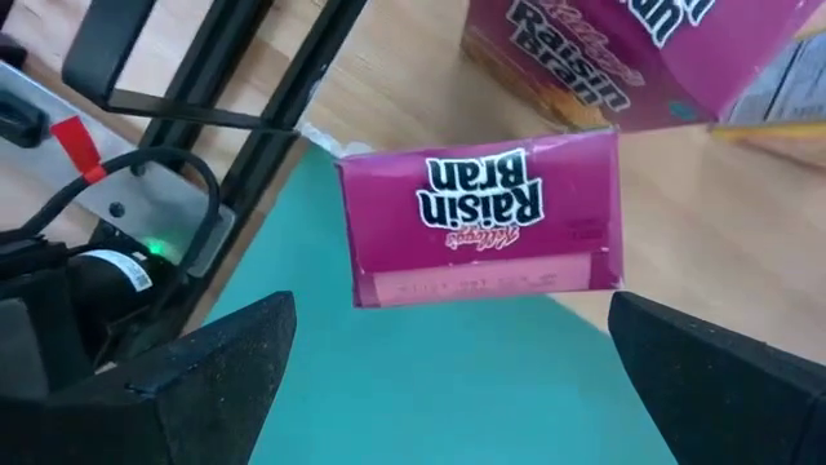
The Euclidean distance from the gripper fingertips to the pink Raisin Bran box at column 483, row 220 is 2.5 cm.
